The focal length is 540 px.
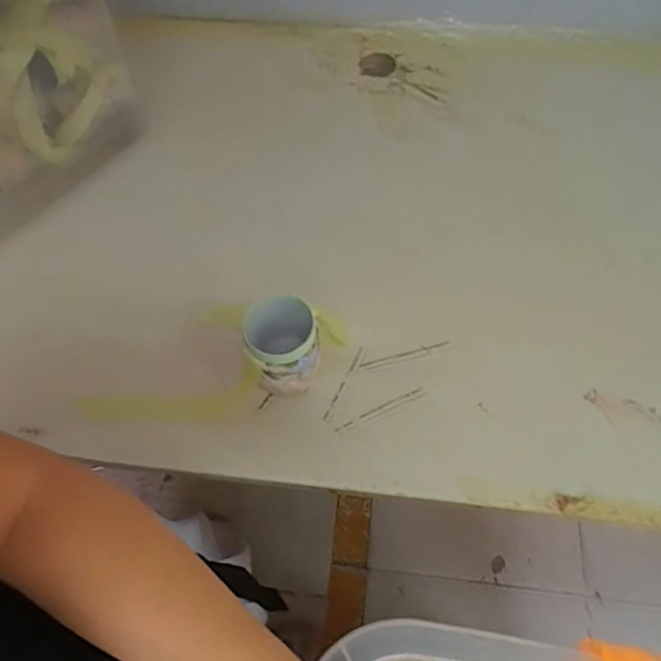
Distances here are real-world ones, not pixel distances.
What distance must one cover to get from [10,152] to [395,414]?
0.50 metres

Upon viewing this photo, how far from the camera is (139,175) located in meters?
0.70

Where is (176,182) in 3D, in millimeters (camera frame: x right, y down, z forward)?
(-206, -198, 727)

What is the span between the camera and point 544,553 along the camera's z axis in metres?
1.15

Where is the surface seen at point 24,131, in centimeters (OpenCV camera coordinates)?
(-32.8, -21.3, 58.3)

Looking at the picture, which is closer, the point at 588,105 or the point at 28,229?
the point at 28,229

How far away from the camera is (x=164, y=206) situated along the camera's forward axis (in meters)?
0.72

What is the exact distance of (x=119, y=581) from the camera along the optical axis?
0.894 feet

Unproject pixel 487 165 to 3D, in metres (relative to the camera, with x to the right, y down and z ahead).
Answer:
(0.219, -0.231, 0.760)

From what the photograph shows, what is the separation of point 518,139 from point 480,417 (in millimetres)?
417

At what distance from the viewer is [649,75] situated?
2.315 feet

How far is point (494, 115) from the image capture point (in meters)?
0.75

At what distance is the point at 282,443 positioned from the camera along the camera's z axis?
1.749ft

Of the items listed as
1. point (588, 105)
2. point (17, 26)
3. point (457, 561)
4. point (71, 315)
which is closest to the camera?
point (17, 26)

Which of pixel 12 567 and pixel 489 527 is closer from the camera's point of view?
pixel 12 567

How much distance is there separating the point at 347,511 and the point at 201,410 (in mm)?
720

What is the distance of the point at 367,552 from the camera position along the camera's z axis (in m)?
1.15

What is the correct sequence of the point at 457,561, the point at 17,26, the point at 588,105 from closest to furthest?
the point at 17,26
the point at 588,105
the point at 457,561

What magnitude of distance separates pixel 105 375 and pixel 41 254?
0.732 feet

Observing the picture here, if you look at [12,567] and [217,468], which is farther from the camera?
[217,468]

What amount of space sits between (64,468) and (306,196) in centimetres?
53.6

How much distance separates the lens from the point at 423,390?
56.1 centimetres

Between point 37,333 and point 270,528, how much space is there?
75.3 centimetres
